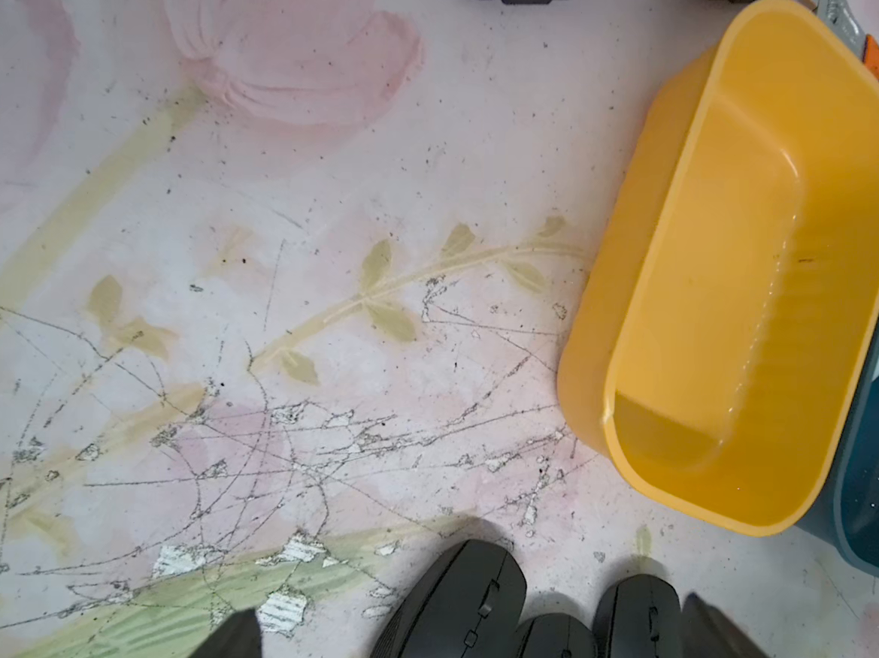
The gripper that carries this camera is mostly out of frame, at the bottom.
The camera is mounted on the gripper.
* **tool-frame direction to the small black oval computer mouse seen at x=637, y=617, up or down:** down
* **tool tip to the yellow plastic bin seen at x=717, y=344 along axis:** 23.6cm
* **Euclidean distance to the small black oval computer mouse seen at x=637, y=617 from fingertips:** 24.5cm
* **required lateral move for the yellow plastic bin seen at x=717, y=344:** right
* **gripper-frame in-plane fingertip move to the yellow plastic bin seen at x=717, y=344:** right by 15.8cm, down by 5.5cm
